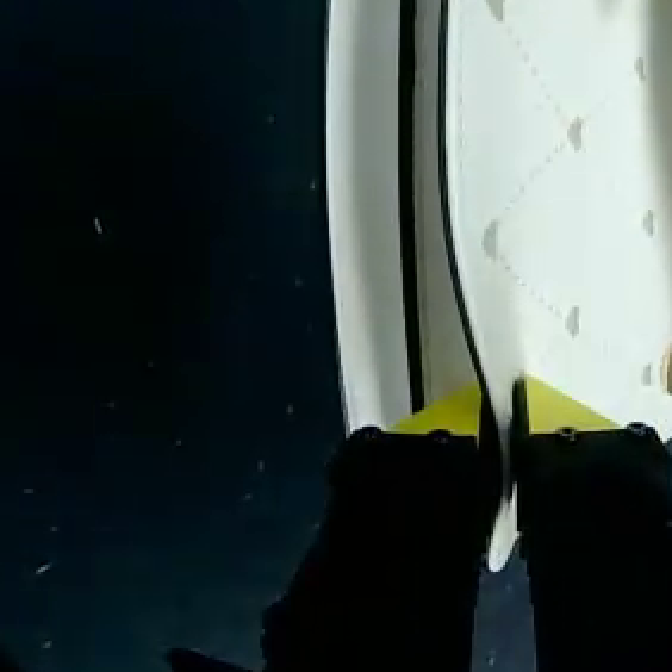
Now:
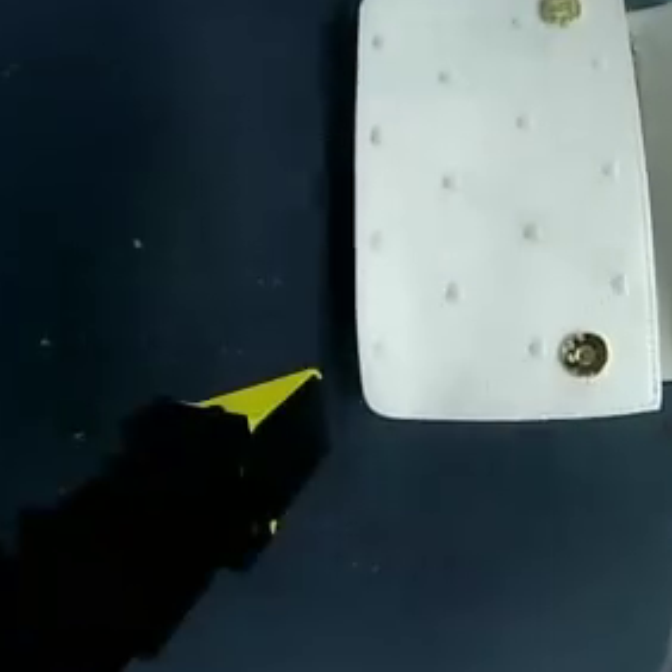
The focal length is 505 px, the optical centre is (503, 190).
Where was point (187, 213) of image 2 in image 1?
[196, 161]
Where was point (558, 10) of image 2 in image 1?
moved
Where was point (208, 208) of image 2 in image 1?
[238, 151]
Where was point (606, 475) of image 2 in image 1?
out of view
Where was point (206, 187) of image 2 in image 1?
[233, 111]
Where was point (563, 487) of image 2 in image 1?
out of view
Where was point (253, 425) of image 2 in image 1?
on the gripper
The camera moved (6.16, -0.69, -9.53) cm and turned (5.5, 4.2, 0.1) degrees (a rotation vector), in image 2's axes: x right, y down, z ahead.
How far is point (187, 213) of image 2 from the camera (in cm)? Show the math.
Same point in image 1: (196, 161)
Lens distortion: too large to triangulate
Depth ≈ 18.8 cm
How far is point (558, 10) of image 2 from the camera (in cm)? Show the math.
Same point in image 1: it moved, so can't triangulate
Depth ≈ 21.4 cm
